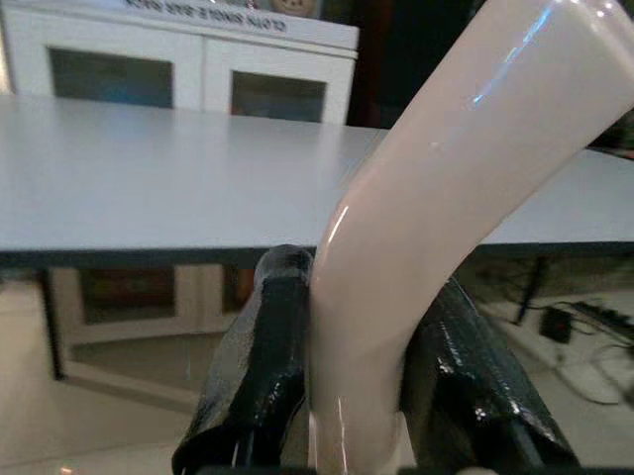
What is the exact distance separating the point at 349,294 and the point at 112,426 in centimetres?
97.0

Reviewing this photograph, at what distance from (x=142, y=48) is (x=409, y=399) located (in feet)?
3.125

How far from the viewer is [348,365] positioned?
0.229ft

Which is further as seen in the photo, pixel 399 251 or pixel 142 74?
pixel 142 74

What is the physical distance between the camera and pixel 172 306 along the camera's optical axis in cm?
103.2

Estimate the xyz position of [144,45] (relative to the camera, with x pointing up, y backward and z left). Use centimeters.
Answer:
(39.4, -83.3, 36.1)

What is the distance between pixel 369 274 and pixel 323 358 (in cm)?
1.9

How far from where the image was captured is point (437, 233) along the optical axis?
0.060m

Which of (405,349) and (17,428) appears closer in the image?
(405,349)

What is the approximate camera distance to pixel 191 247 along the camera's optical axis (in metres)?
0.296

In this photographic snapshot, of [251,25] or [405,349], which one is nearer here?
[405,349]

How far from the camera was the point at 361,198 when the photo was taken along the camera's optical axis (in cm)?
6.4

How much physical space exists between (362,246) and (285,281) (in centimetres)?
1.5

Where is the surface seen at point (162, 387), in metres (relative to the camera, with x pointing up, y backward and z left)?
(-0.357, -0.918, 0.354)

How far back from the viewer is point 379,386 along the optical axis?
7.1 centimetres

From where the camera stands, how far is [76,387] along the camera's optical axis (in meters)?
0.896

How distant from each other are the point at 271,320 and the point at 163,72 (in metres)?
0.928

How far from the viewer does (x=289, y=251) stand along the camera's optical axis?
85 millimetres

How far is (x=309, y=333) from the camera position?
7.2 centimetres

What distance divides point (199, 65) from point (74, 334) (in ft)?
2.296

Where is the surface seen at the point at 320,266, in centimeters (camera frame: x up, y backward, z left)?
(-0.6, -6.9, -0.1)
